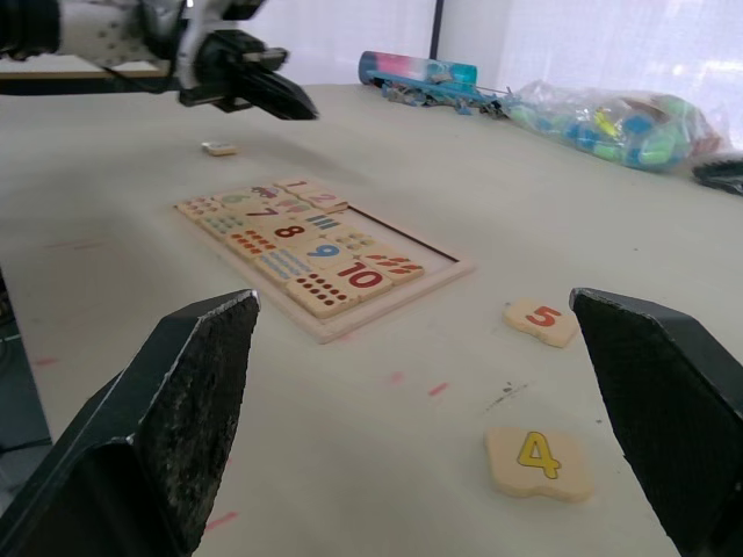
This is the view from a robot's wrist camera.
- the tile at (532, 463) real width: 0.036m
- Euclidean the tile at (532, 463)–the colourful light-wood puzzle board at (356, 261): 0.157m
- farther item, the tile at (532, 463) vs the colourful light-wood puzzle board at (356, 261): the colourful light-wood puzzle board
